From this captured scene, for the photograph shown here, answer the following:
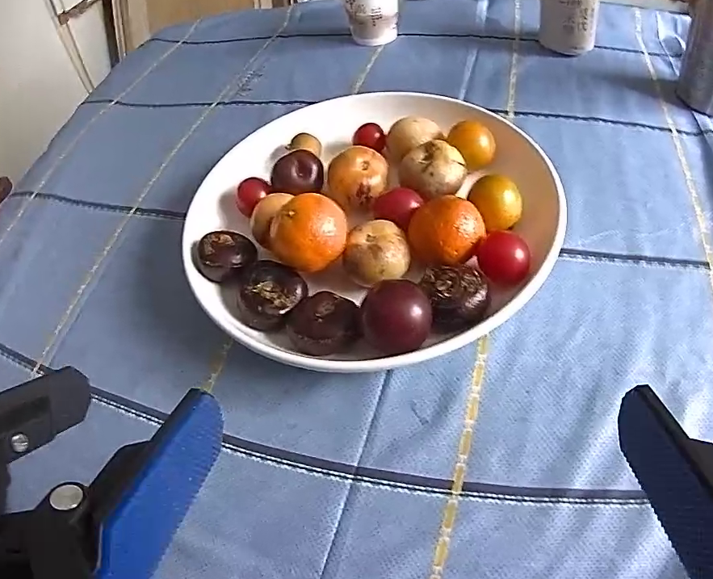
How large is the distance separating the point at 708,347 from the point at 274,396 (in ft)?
0.878

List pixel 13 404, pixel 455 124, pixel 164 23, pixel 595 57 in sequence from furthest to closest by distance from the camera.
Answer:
pixel 164 23
pixel 595 57
pixel 455 124
pixel 13 404

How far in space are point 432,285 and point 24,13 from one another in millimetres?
1514

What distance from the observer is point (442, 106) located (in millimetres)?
382

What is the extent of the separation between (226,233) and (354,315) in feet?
0.358

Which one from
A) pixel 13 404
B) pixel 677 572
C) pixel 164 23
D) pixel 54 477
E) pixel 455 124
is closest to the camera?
pixel 13 404

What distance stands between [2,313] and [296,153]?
30.4 centimetres

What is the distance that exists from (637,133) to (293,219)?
1.033ft

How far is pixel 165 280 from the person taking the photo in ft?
1.172

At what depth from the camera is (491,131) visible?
35.8cm

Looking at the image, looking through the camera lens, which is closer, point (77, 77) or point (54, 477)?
point (54, 477)

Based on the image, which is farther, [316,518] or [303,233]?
[303,233]

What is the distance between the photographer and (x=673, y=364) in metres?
0.250

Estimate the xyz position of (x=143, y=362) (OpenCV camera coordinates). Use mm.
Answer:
(-146, 51, 316)

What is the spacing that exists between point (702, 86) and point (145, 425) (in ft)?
1.811

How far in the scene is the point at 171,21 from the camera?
4.261ft

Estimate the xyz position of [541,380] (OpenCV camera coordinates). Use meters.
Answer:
(0.103, 0.053, 0.264)

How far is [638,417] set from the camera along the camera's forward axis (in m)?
0.098

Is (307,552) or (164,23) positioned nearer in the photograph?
(307,552)

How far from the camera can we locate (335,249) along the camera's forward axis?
0.950 feet

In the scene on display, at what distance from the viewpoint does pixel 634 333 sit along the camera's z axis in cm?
26.9

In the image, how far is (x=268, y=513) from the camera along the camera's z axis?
246mm

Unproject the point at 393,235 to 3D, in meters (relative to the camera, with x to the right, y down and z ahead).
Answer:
(0.022, -0.032, 0.296)
